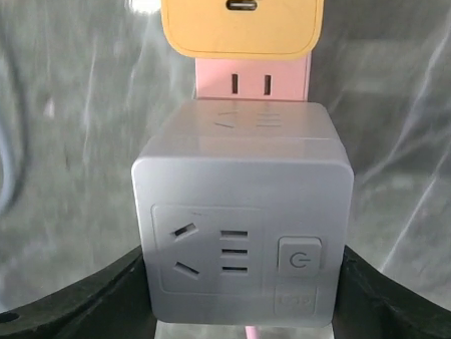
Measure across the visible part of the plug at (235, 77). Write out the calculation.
Actual size ~ 4.5 cm
Edge pixels: (196, 77), (308, 77)
Size in the image = 308 - 196 = 112 px
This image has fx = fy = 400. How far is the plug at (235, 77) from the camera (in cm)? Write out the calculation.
Distance from the camera = focal length * actual size / size in the image = 400 * 4.5 / 112 = 16.1 cm
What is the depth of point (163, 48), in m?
0.192
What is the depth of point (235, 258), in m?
0.113
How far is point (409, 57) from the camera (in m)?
0.159
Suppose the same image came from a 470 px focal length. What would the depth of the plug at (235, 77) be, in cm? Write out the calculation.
Distance from the camera = focal length * actual size / size in the image = 470 * 4.5 / 112 = 18.9 cm
